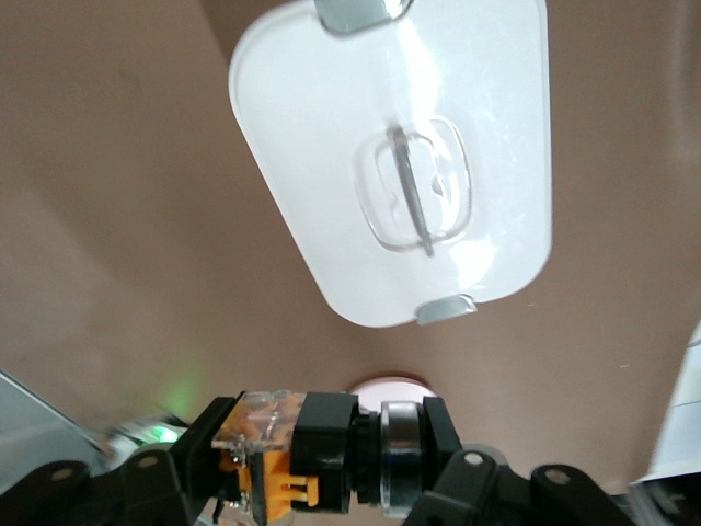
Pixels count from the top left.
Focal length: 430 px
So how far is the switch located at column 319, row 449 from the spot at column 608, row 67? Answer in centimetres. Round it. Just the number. 52
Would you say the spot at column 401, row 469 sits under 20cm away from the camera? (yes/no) yes
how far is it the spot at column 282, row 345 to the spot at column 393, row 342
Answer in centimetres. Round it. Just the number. 19
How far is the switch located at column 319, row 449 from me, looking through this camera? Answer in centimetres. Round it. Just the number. 12
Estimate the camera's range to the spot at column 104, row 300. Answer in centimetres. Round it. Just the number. 64
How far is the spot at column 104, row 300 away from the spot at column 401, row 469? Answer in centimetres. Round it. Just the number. 65
